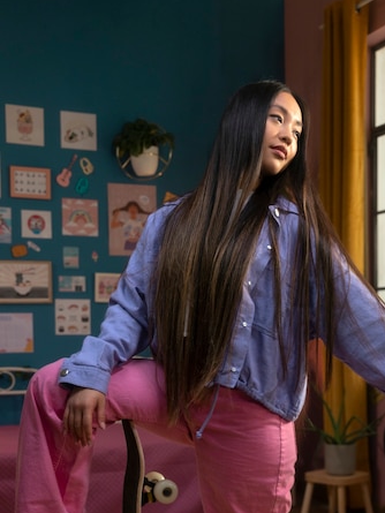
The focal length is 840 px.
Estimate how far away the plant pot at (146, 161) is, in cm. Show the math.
Endpoints: (150, 146), (150, 177)
True span ≈ 16.6 cm
Span in pixels = 177 - 146 = 31 px
Depth = focal length * true span / span in pixels = 840 * 16.6 / 31 = 449.8 cm
